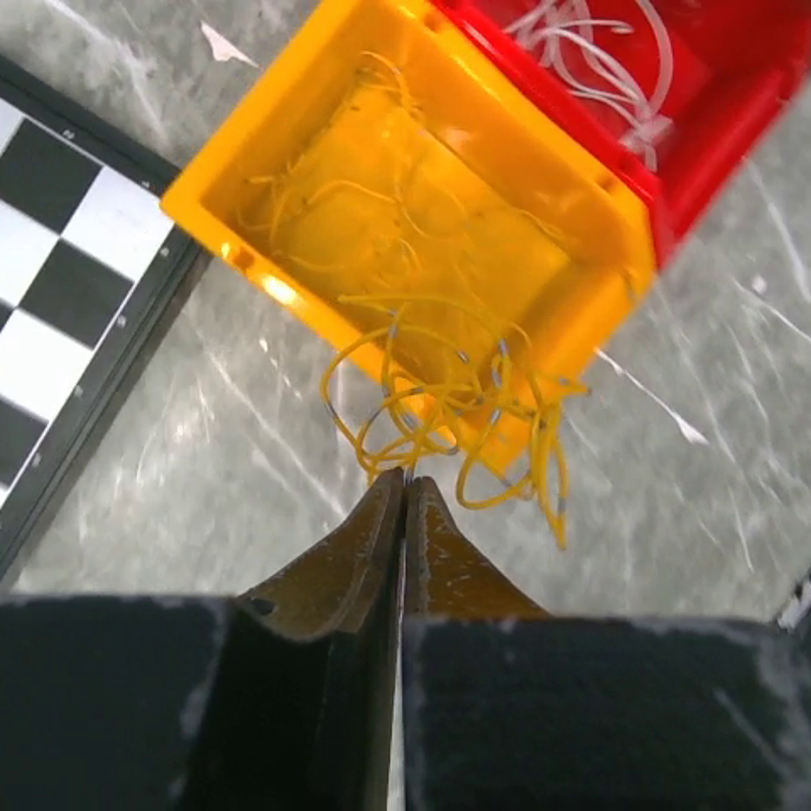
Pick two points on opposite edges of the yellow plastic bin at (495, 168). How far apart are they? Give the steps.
True size ≈ 17.4 cm
Edge pixels: (262, 80), (592, 349)
Size in pixels = √((592 − 262)² + (349 − 80)²) = 426 px
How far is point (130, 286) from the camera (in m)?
0.285
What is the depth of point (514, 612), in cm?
7.5
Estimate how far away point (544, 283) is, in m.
0.335
